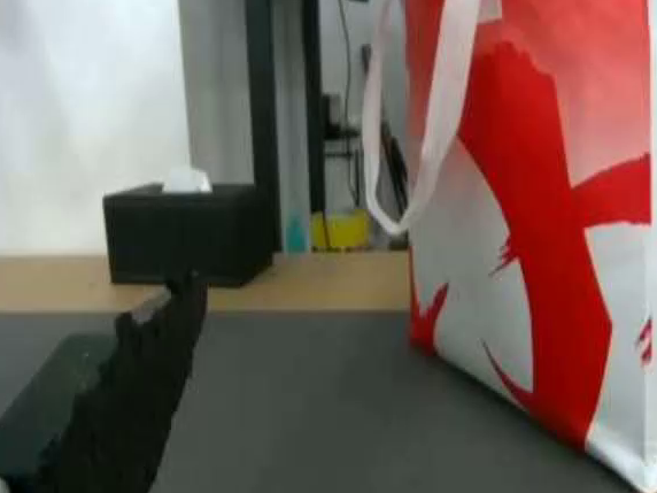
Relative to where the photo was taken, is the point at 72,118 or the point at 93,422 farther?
the point at 72,118

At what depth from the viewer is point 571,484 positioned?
1.152ft

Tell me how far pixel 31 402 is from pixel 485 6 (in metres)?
0.317

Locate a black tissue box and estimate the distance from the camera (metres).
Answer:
[187, 231], 0.779 metres

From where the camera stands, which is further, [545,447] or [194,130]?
[194,130]

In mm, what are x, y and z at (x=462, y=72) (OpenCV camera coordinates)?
(81, -78, 333)

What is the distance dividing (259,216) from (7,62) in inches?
19.59

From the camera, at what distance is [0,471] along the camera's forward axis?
7.6 centimetres

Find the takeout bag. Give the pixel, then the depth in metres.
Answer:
[621,166], 0.313 metres

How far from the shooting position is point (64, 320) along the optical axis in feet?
2.290

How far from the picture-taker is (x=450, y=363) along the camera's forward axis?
0.520m

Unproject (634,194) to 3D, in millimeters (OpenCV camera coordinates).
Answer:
(181, -23, 311)

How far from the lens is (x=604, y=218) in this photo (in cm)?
32.0

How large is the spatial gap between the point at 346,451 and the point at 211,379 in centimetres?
17.1

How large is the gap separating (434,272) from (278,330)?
0.221m

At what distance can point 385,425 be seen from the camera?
0.438 m

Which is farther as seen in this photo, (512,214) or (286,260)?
(286,260)

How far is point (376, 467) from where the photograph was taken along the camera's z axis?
0.391 metres

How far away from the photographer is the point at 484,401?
456 mm
